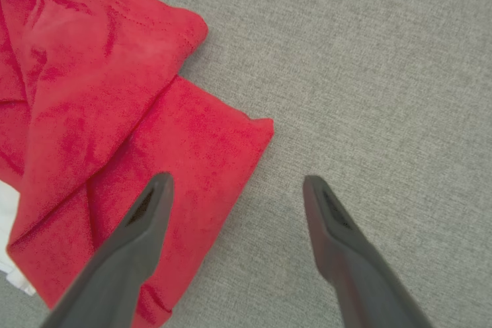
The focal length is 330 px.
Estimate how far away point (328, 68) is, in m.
0.185
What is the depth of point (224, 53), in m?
0.195
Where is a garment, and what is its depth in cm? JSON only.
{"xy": [30, 53], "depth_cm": 17.2}
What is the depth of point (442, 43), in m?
0.179
